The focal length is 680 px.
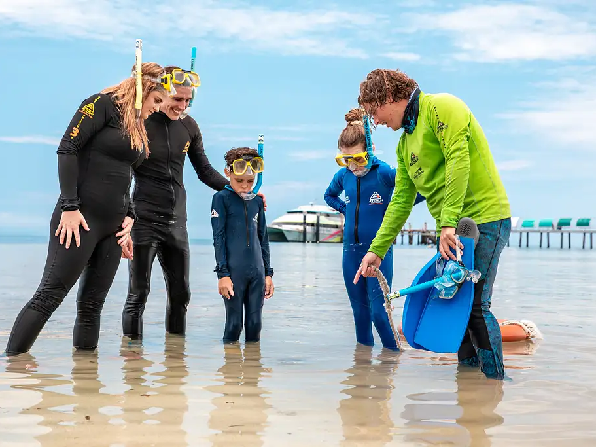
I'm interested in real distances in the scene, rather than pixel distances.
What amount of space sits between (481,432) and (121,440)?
5.13 ft

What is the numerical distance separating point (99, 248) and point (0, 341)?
1517 mm

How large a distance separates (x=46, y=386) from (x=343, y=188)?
9.08 feet

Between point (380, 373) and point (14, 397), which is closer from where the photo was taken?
point (14, 397)

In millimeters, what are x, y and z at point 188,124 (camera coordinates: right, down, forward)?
(-911, -819, 5639)

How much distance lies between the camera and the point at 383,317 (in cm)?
522

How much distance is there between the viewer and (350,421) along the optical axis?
10.5 ft

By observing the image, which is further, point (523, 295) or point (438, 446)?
point (523, 295)

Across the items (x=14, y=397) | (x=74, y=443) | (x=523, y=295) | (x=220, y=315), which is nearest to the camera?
(x=74, y=443)

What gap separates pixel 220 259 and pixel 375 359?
1468 mm

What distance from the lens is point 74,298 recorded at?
369 inches

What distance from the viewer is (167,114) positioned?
5.36m

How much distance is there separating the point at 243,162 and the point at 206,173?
0.53m

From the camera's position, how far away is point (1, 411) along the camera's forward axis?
324cm

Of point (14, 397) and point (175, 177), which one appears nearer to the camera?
point (14, 397)

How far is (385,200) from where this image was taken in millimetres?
5250

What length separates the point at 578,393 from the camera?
3.87 meters

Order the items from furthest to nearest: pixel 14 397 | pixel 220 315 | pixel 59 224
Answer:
pixel 220 315
pixel 59 224
pixel 14 397

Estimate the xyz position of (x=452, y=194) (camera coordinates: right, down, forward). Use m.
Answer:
(0.87, -0.16, 3.80)

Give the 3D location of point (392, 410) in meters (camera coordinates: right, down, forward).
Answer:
(0.48, 0.95, 3.43)

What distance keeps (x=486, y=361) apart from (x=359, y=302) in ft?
4.77

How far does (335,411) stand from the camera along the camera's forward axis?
11.0 ft

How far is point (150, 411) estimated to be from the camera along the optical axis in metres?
3.29
